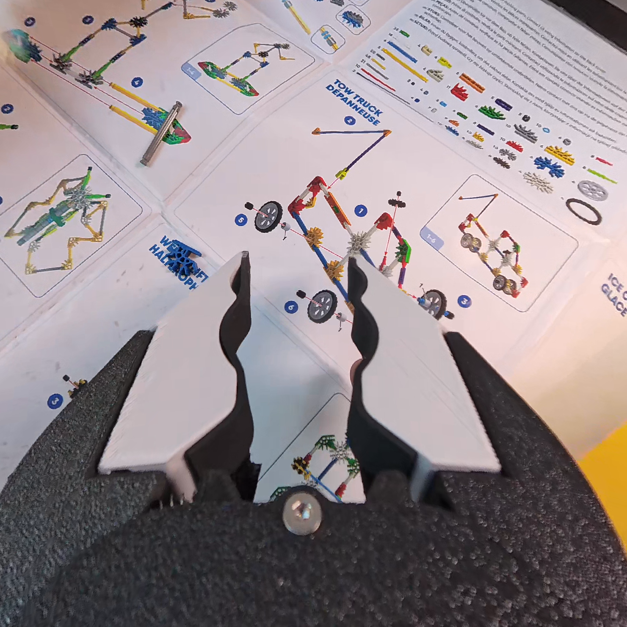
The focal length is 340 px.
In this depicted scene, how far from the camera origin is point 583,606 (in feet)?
0.164

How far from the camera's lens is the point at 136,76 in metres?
0.199

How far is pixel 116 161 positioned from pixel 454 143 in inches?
7.81

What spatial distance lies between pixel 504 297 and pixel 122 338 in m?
0.197

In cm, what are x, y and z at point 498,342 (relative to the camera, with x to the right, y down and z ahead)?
(9.3, 1.3, 17.7)

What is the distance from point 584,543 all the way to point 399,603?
32 mm

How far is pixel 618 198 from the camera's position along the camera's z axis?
0.199 metres

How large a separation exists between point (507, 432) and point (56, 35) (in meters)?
0.315

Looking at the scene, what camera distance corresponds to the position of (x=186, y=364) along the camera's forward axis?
0.273 feet

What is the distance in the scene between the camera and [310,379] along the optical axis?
0.552 feet

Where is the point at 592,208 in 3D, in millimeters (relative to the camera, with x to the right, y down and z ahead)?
(158, -61, 197)

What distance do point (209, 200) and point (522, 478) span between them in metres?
0.180

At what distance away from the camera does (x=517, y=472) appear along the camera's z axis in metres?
0.065

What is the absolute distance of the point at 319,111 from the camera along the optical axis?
0.661 feet

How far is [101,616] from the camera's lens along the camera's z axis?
43 millimetres

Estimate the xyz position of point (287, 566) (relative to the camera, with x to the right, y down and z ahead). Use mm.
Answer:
(-4, 34, 48)

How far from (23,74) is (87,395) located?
0.793 ft

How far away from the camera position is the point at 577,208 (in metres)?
0.196
